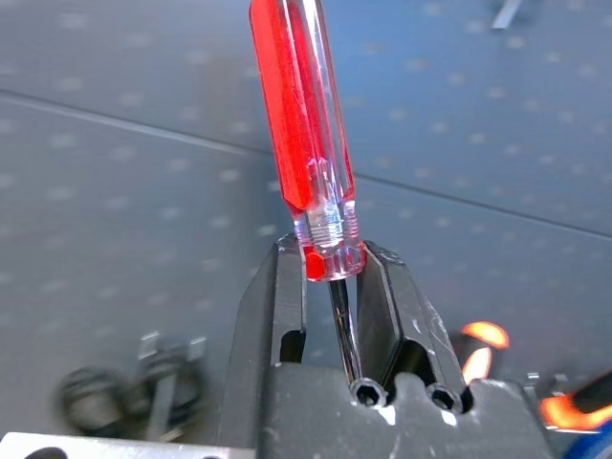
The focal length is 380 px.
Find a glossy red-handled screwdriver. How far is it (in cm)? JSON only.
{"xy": [312, 144], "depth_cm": 10.7}
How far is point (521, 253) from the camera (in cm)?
23.6
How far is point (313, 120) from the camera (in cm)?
10.6
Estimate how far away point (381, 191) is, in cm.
20.6
